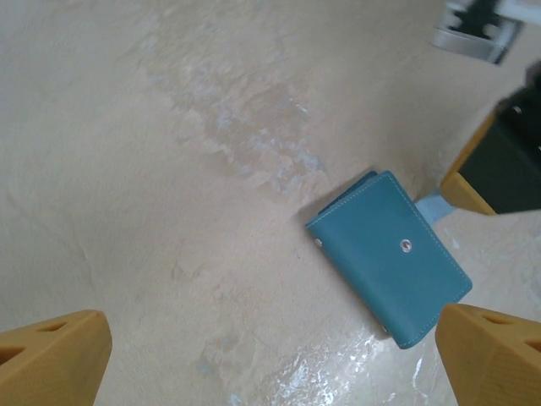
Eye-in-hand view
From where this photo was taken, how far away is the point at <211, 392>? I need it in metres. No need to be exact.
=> Estimated at 0.20 metres.
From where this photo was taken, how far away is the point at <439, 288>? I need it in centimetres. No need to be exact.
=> I'd say 23 centimetres.
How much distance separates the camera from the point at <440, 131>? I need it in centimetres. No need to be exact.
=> Approximately 28 centimetres.
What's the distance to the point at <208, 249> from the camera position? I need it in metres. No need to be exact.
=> Somewhere near 0.22 metres.
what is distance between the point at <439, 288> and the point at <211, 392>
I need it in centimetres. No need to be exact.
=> That's roughly 17 centimetres.
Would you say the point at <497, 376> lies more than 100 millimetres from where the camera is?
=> nope
